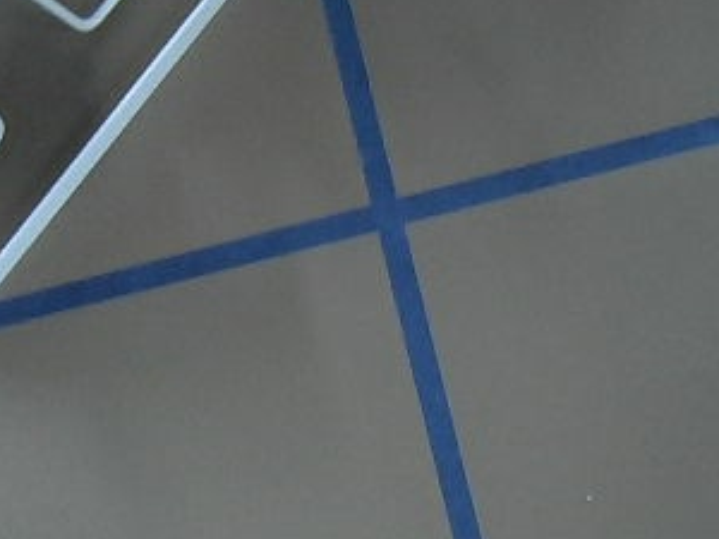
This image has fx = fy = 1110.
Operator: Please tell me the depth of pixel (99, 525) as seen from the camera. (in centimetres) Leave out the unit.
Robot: 39.9
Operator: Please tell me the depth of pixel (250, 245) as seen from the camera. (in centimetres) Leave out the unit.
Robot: 40.8
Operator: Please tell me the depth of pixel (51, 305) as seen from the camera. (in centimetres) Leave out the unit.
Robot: 41.0
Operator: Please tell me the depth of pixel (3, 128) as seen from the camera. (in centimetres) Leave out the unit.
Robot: 41.7
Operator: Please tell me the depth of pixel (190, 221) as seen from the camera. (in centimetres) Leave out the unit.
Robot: 41.0
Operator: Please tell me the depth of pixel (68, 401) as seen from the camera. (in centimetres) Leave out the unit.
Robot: 40.5
